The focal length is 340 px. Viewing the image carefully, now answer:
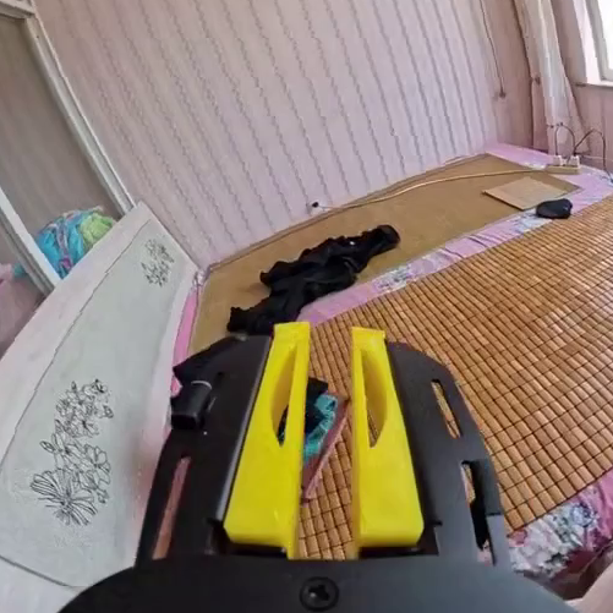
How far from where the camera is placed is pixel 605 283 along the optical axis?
993mm

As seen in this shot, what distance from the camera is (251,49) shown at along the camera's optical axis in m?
1.89

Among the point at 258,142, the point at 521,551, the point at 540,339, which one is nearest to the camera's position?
the point at 521,551

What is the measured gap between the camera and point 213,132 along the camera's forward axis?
213.2cm

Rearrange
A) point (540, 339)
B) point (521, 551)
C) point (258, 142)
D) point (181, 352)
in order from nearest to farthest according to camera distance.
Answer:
point (521, 551) → point (540, 339) → point (181, 352) → point (258, 142)

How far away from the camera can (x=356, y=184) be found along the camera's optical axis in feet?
8.12

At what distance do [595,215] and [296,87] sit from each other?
1.96 metres

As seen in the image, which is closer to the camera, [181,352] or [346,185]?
[181,352]

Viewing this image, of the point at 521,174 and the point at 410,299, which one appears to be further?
the point at 521,174

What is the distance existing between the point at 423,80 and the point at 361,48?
518mm

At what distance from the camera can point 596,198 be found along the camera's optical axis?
140.3cm

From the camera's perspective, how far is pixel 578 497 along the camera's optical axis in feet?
1.85

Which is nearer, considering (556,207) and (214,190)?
(556,207)

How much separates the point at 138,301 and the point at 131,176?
1114mm

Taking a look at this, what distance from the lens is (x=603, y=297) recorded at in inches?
37.23

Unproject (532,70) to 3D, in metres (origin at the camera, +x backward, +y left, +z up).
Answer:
(-1.972, -1.722, 1.889)

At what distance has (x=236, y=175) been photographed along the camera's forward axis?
7.568ft

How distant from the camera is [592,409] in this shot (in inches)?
27.55

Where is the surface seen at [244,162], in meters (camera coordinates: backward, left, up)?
(-2.269, 0.441, 0.996)

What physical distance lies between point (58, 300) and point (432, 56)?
272.3 centimetres

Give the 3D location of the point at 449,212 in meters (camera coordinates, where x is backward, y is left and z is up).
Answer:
(-1.825, -0.808, 0.545)

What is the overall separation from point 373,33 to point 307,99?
677 mm

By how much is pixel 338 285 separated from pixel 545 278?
0.90 m
